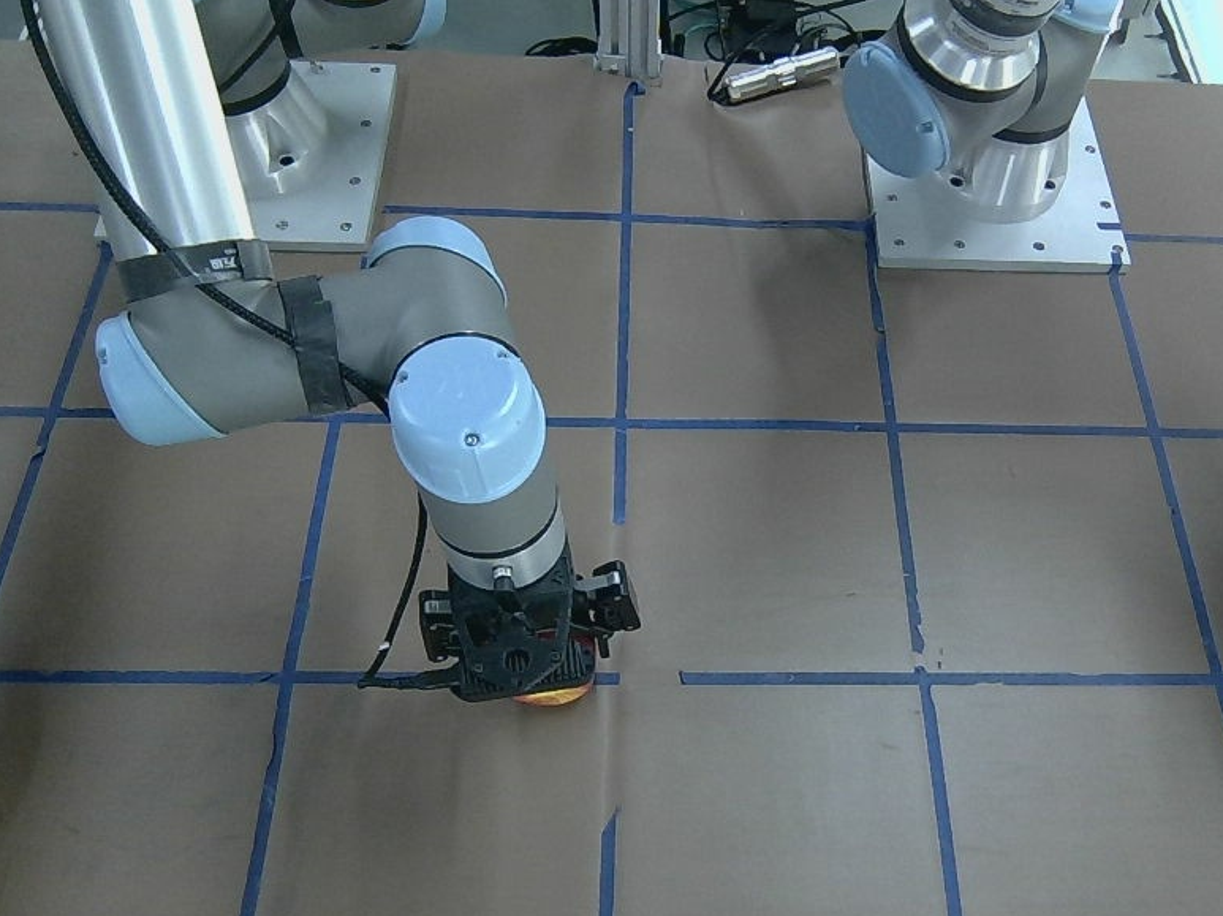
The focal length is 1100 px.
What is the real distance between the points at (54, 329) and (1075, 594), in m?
0.924
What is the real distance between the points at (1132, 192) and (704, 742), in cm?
74.4
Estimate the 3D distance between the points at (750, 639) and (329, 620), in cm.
33.1
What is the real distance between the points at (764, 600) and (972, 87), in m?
0.434
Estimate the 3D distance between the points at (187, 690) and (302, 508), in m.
0.171
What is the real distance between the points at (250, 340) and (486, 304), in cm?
12.9
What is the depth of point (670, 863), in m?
0.786
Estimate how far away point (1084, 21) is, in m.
0.921
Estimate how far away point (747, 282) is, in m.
1.053
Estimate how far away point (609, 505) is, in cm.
93.4
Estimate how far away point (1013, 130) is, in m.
1.026
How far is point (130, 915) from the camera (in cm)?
75.0
